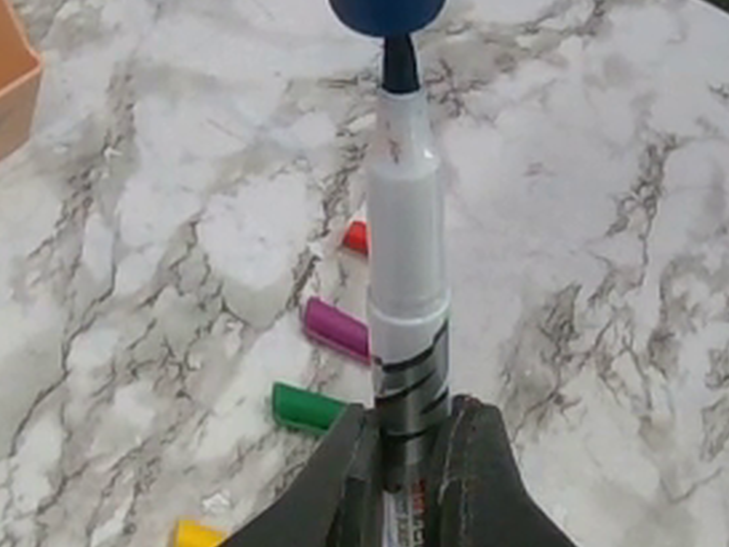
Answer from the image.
distance camera the surface at x=222, y=92
(in centimetres) Return JSON.
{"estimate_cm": 47.4}
Identify the one closer to the camera: the surface at x=97, y=460 or the surface at x=538, y=137. Return JSON.
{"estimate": "surface at x=97, y=460"}
Tell me how far into the scene the surface at x=86, y=420 sits, measured from the camera. (in centimetres) Return JSON.
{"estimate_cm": 37.2}
Tell me the distance between the camera and the surface at x=265, y=468. (in centimetres) Return JSON.
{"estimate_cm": 38.5}
At what distance from the camera does the surface at x=22, y=86 appear? (in centimetres) Return JSON.
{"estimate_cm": 38.9}
Measure the surface at x=22, y=86 to the surface at x=588, y=492, straight line. (in centimetres) Return JSON.
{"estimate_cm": 27.2}
Work out how far the surface at x=588, y=492 is from the camera's viewpoint. (in centimetres) Return JSON.
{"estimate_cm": 43.3}
